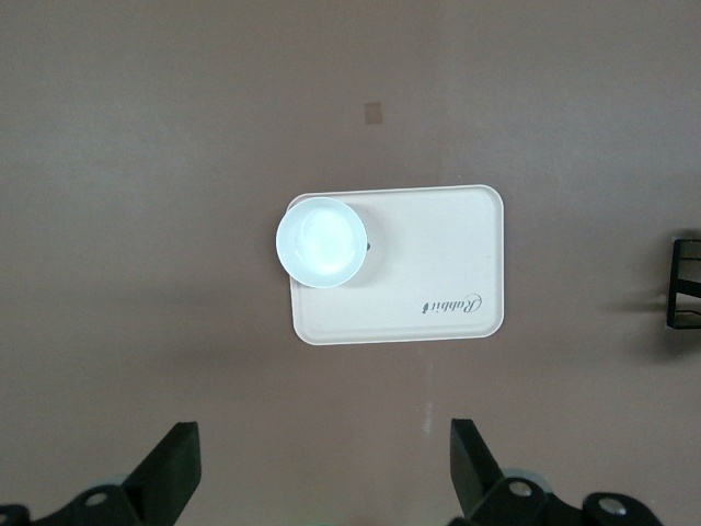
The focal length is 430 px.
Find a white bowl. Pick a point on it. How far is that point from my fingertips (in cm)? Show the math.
Where the fingertips would meet: pixel (327, 428), depth ≈ 16.4 cm
White bowl: pixel (322, 238), depth ≈ 59.1 cm
Ahead = object depth − fingertip depth = 59.1 − 16.4 = 42.7 cm
Right of the fingertips ≈ -3.3 cm
Down from the fingertips ≈ -10.3 cm
Distance = √(ahead² + right² + down²) = √(42.7² + (-3.3)² + (-10.3)²) = 44.0 cm
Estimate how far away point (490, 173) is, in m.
0.594
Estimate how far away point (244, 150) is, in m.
0.595
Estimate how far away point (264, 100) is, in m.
0.585
